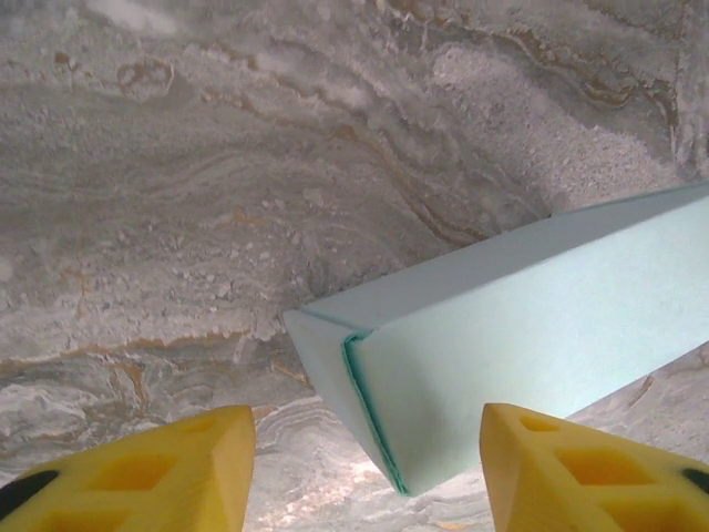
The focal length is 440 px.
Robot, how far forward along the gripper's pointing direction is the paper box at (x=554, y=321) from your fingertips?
The axial distance from the jaws to the paper box at (x=554, y=321) is 22 mm.
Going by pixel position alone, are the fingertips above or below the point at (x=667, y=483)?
In the photo, the fingertips are above the point at (x=667, y=483).
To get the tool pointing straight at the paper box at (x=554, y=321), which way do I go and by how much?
You point straight at the paper box at (x=554, y=321) after moving 46 mm to the right and 13 mm up.
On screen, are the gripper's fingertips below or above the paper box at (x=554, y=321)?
The gripper's fingertips appear below the paper box at (x=554, y=321) in the image.
